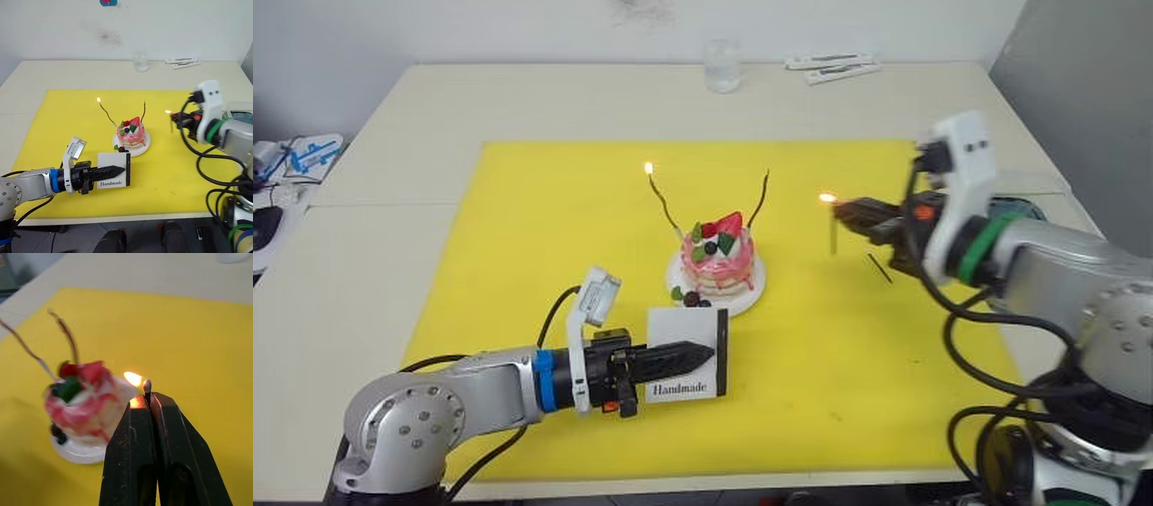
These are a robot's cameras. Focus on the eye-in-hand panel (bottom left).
Question: From where the camera sits, does the cake at 85,408 lie nearer than the spot at 138,422?
Answer: no

Question: Estimate the camera's range to the spot at 162,449. Answer in inches. Tell me briefly.
Answer: About 2.6 inches.

Question: What's the depth to the spot at 159,414 in inches? Answer in a sentence.
Answer: It's 3.0 inches away.

Question: depth of the spot at 178,454
Answer in inches. Tell me briefly.
Answer: Estimated at 2.4 inches.

Question: What distance is the spot at 154,430 from the camera at in inches? Tell me briefly.
Answer: Depth: 3.0 inches.

Question: Checking: how far is the spot at 182,445 from my camera right now in inches? Answer in a sentence.
Answer: I'd estimate 2.5 inches.

Question: At what distance from the camera does the spot at 191,454 appear in inches? Answer in a sentence.
Answer: It's 2.4 inches away.

